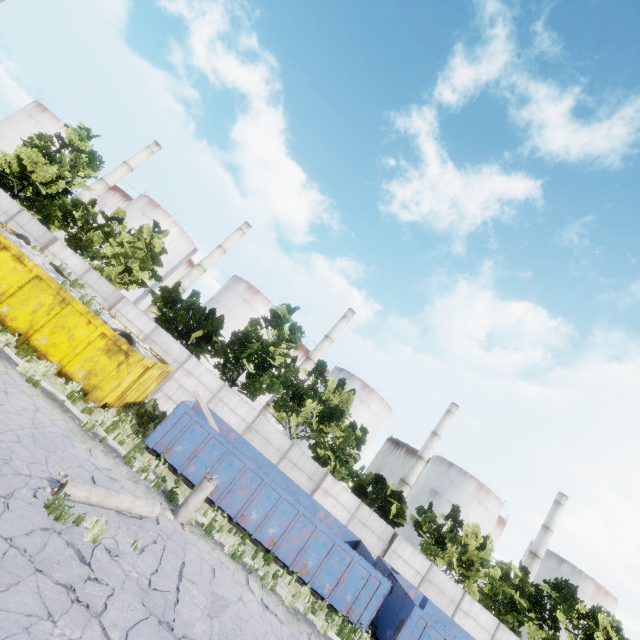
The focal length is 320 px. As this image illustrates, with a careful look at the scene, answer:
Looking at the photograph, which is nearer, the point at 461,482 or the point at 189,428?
the point at 189,428

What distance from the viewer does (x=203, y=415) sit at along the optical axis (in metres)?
17.6

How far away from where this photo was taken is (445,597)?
2017 cm

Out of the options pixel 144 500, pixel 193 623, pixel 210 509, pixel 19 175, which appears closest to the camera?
pixel 193 623

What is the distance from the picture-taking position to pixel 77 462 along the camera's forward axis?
8.91 meters

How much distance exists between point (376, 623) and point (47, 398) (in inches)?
648

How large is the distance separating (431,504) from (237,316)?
3719 centimetres

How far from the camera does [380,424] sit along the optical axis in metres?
53.8

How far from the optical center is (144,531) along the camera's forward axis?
329 inches

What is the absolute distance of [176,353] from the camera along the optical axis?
20.6 m

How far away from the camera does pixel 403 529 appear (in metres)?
52.8

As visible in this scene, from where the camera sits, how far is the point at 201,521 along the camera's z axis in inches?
441

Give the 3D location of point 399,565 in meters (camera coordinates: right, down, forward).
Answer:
(4.96, 15.33, 19.98)

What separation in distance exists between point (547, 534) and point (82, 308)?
71898 millimetres

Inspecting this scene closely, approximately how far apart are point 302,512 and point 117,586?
8.32 meters

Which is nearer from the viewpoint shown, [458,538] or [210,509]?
[210,509]

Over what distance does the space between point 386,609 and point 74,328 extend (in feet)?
60.2

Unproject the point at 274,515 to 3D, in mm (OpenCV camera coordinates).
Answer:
(-1886, 8104, 13266)

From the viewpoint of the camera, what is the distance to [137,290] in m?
54.0

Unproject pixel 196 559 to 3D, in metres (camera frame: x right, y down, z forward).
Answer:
(-3.53, 6.85, 9.16)

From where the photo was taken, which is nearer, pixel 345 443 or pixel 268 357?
pixel 268 357

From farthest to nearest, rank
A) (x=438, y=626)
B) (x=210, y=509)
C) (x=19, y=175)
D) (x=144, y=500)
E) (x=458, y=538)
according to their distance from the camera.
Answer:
(x=458, y=538) > (x=19, y=175) > (x=438, y=626) > (x=210, y=509) > (x=144, y=500)

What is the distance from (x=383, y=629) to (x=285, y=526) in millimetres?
6412
